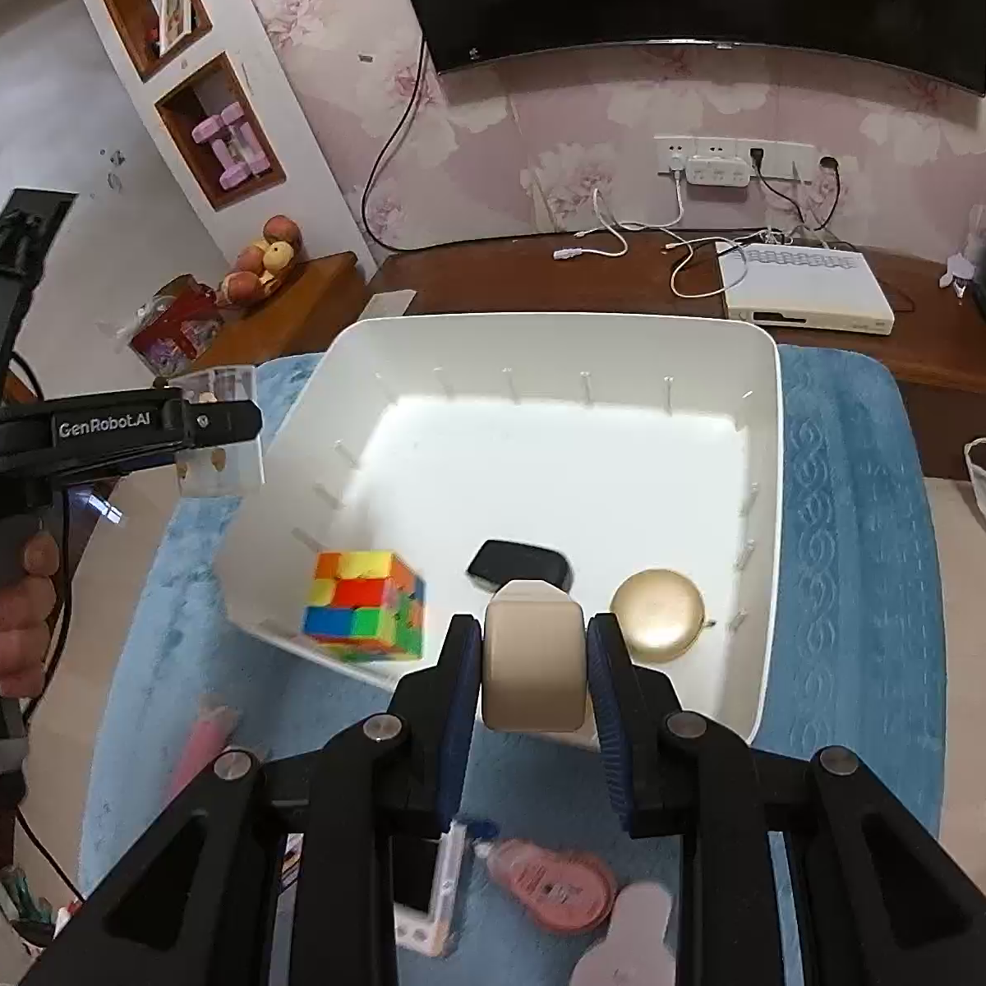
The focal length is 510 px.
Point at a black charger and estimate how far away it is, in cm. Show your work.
Position in the image: (520, 564)
Endpoints: (468, 566), (570, 566)
Apparent size = 570 - 468 = 102 px
Real size ~ 6.1 cm
Depth = focal length * real size / apparent size = 510 * 6.1 / 102 = 30.5 cm
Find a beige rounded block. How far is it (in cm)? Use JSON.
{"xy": [532, 664], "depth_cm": 10.7}
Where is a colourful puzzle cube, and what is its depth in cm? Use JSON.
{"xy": [364, 605], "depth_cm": 26.6}
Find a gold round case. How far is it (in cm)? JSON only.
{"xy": [657, 605], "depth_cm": 26.8}
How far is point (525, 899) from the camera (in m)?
0.20
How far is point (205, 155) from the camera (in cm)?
84.9
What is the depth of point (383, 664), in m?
0.29
